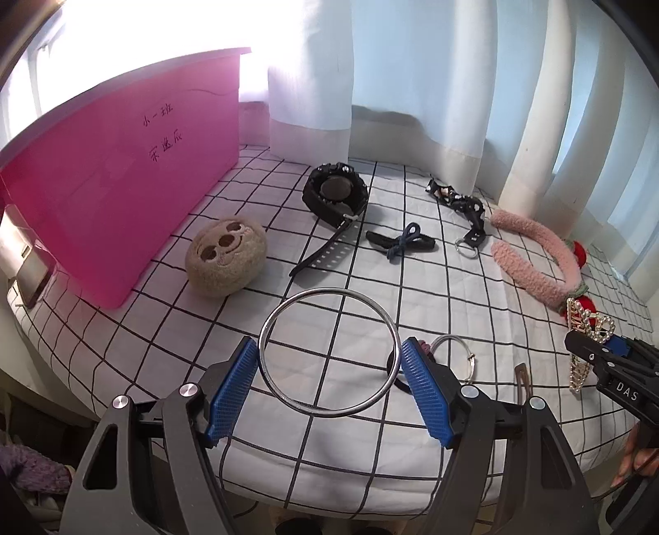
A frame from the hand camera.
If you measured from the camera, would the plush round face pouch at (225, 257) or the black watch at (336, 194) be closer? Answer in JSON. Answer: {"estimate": "plush round face pouch"}
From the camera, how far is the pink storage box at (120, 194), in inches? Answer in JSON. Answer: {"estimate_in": 5.8}
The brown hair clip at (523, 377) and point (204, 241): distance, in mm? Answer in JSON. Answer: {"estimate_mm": 297}
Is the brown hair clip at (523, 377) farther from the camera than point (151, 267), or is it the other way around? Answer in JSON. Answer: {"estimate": "point (151, 267)"}
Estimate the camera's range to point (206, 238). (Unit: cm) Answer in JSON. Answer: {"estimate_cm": 18.8}
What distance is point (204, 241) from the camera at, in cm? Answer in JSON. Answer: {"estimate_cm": 18.7}
